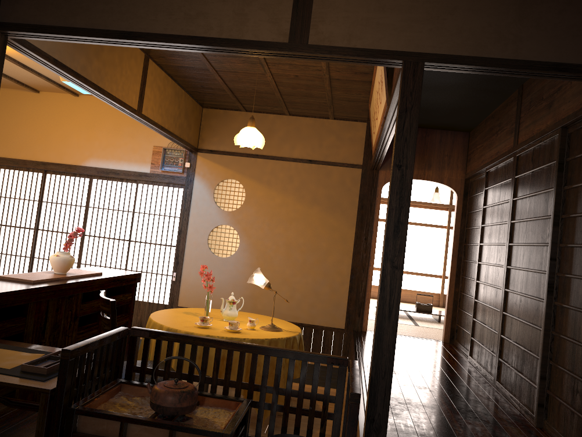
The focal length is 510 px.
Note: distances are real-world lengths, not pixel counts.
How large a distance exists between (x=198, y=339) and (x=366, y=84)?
10.8 feet

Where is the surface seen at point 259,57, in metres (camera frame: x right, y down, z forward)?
(-0.28, -1.42, 4.53)

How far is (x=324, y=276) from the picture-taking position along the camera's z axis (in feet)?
21.2

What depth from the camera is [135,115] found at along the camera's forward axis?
4.78m

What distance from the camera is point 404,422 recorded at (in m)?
3.20

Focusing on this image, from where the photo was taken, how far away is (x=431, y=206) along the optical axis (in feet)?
34.2

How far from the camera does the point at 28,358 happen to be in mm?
2440

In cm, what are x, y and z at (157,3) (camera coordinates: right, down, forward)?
(-72, -116, 275)

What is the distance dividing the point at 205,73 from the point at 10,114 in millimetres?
3481

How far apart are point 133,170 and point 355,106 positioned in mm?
3041

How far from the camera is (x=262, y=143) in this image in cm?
642

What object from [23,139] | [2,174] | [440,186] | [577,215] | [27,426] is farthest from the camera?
[440,186]

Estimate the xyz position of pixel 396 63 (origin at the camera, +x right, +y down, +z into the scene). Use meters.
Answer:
(0.54, -0.80, 2.64)

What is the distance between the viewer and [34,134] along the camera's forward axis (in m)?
6.97

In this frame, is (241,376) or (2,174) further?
(2,174)

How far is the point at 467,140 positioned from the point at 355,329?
271 cm

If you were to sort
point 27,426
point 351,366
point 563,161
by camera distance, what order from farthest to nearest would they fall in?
point 563,161 > point 27,426 > point 351,366

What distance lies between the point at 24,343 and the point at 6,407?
0.34 m

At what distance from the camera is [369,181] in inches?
253

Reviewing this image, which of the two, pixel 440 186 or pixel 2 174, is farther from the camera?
pixel 440 186

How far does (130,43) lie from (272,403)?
2.04 metres

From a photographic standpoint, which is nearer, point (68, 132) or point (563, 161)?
point (563, 161)

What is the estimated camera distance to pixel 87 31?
9.13ft
